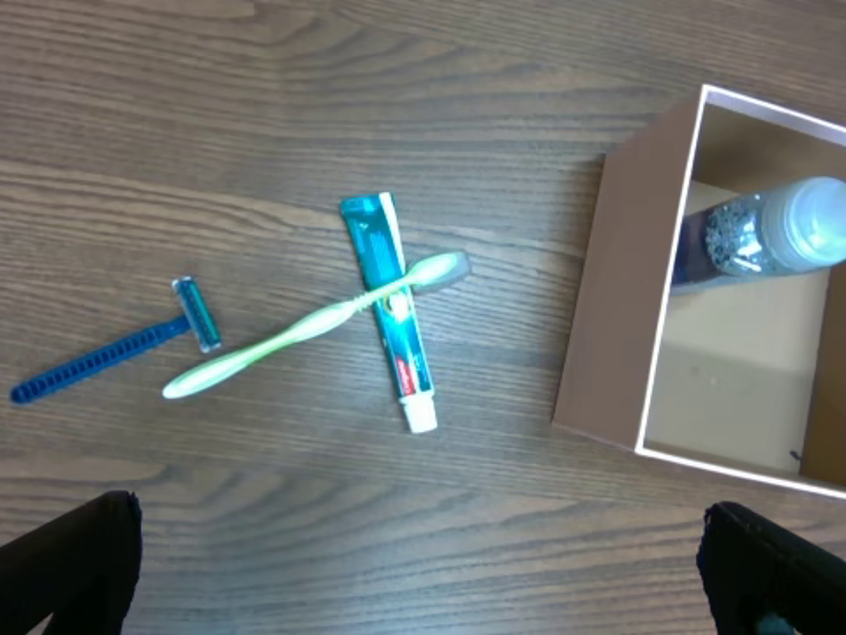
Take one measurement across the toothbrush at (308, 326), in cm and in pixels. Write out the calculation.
Actual size ≈ 18.9 cm
Endpoints: (164, 388), (467, 258)
Apparent size = √((467 - 164)² + (388 - 258)²) = 330 px
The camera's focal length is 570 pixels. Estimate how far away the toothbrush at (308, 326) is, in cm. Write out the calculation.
Distance = focal length × actual size / apparent size = 570 × 18.9 / 330 = 32.6 cm
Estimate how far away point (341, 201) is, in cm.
34.8
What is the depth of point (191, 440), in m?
0.330
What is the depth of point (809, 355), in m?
0.399
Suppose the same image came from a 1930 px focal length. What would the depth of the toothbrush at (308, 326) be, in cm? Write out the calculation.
Distance = focal length × actual size / apparent size = 1930 × 18.9 / 330 = 110.5 cm
